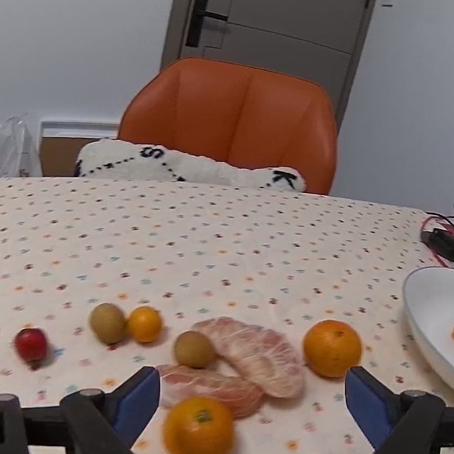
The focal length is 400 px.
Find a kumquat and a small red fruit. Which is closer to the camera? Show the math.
Kumquat: pixel (144, 324), depth ≈ 25.8 cm
Small red fruit: pixel (31, 345), depth ≈ 21.5 cm
Comparison: 21.5 < 25.8
Answer: small red fruit
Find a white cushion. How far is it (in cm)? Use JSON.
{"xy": [184, 167], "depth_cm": 75.5}
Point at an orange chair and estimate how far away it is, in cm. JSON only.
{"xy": [229, 122], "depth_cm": 83.2}
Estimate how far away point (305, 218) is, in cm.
51.1
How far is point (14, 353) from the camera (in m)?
0.226
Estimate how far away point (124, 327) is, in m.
0.256
